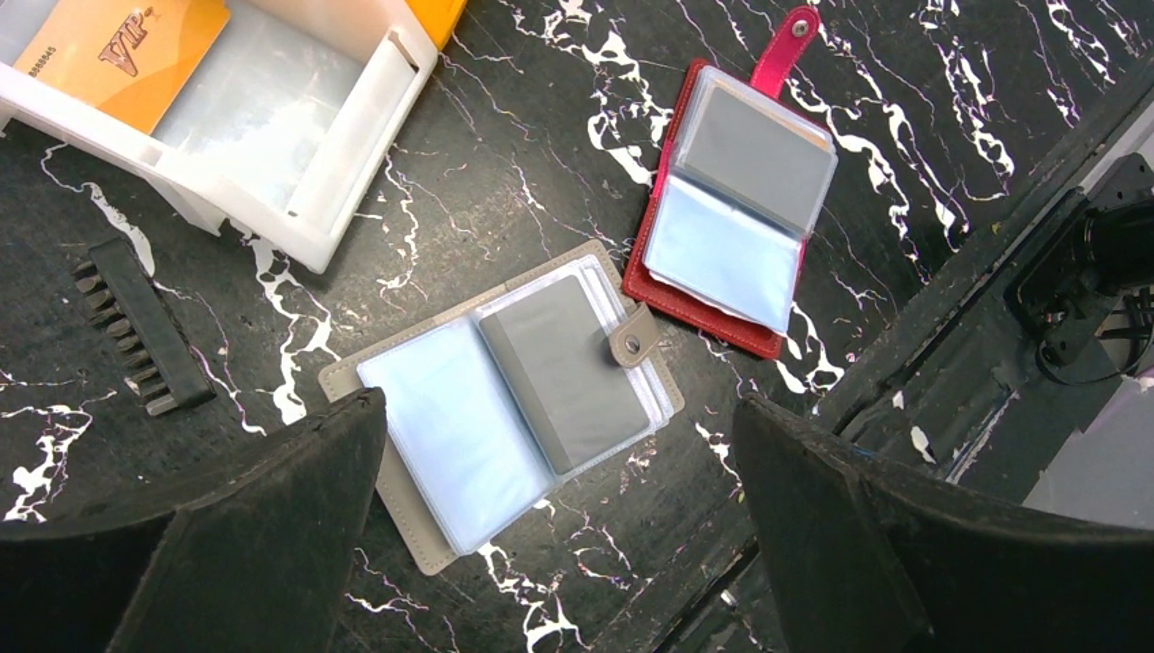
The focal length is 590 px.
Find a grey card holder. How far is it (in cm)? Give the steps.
Pixel: (482, 353)
Edges: (461, 304), (557, 484)
Span in pixels = sqrt((557 - 461)^2 + (484 - 304)^2) = 204 px
Real span ≈ 10.0 cm
Distance = focal length * real span / span in pixels = 590 * 10.0 / 204 = 28.9 cm
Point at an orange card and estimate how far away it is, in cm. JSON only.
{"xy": [113, 51], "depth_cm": 25.6}
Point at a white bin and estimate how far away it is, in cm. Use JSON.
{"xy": [261, 153], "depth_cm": 27.4}
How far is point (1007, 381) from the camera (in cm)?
40.4
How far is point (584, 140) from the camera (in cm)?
32.9
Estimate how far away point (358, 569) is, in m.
0.27
